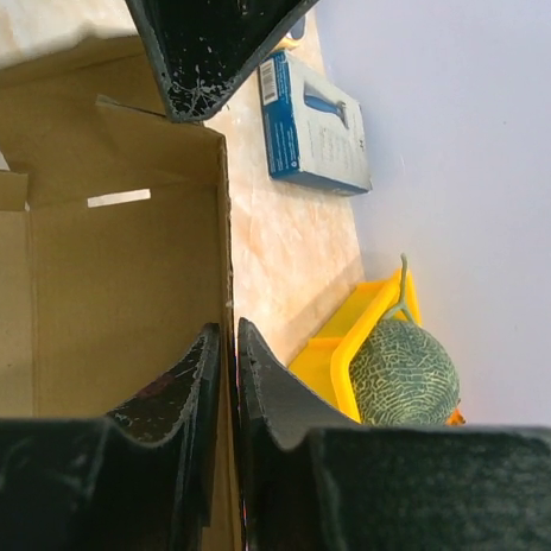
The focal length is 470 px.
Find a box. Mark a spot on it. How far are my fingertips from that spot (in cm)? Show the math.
Where the fingertips would meet: at (229, 333), depth ≈ 14.9 cm
Box: at (314, 122), depth ≈ 44.8 cm
Ahead = object depth - fingertip depth = 44.8 - 14.9 = 29.9 cm
Right of the fingertips ≈ 7.4 cm
Down from the fingertips ≈ -16.2 cm
Total distance = √(ahead² + right² + down²) = √(29.9² + 7.4² + (-16.2)²) = 34.8 cm
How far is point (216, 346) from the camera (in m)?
0.12
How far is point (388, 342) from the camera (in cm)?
41.9
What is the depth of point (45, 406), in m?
0.19
